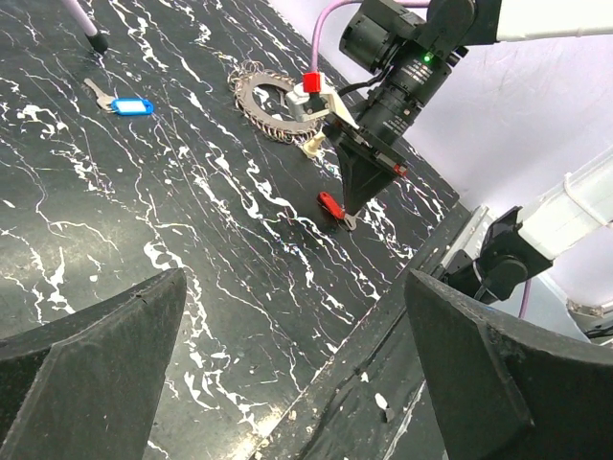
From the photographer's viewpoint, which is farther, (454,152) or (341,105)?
(454,152)

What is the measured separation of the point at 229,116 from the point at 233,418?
38.5cm

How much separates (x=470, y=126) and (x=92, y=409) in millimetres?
758

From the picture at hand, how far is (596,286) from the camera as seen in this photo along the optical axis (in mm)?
688

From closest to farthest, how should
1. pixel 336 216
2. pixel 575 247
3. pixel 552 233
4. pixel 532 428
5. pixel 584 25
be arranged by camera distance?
pixel 532 428 → pixel 584 25 → pixel 552 233 → pixel 336 216 → pixel 575 247

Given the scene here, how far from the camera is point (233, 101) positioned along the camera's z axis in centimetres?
54.6

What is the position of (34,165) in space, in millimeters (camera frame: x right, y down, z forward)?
(-246, -63, 344)

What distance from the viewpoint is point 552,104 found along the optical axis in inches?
24.24

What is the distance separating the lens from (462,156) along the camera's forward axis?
28.82 inches

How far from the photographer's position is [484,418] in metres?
0.087

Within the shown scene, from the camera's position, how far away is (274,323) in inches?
14.87

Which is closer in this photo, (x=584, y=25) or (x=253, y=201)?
(x=584, y=25)

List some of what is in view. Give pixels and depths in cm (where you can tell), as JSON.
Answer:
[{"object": "keyring", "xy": [270, 107]}, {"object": "blue key", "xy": [129, 105], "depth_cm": 43.7}]

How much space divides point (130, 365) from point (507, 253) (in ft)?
1.512

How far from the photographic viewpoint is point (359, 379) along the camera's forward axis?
396mm

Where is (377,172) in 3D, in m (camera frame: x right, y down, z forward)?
(0.096, -0.074, 0.460)

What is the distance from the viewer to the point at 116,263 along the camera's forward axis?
33.3 cm

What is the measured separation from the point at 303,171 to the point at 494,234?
0.265 m
